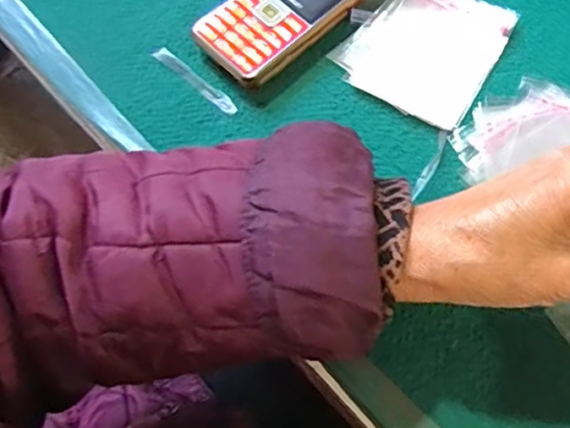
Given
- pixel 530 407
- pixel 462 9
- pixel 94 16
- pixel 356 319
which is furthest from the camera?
pixel 94 16

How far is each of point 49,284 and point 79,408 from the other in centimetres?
20.7

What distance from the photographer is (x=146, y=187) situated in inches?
11.24

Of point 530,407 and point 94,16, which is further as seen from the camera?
point 94,16

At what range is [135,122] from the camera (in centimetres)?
37.1

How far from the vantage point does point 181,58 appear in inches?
15.08

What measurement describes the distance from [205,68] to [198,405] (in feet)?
0.722

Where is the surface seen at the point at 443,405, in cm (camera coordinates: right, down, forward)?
(7.8, 9.3, 28.9)

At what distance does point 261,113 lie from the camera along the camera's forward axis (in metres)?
0.357

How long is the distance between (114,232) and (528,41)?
26.3 centimetres

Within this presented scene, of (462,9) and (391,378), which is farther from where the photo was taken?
(462,9)

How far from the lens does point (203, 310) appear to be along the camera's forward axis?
263 millimetres

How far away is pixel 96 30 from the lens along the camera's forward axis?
39.5 cm

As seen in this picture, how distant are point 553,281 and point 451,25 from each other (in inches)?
7.74

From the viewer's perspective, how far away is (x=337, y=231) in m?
0.235

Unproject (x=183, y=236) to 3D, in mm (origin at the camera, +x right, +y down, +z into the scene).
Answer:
(-40, 8, 263)

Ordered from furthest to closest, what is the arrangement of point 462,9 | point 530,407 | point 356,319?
1. point 462,9
2. point 530,407
3. point 356,319

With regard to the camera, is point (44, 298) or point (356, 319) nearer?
point (356, 319)

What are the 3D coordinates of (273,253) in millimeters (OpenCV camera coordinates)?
(-3, 15, 245)

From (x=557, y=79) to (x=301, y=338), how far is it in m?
0.224

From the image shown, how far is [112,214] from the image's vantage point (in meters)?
0.280

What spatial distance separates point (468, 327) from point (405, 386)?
4.2 cm

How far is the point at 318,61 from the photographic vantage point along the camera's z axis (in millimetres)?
361
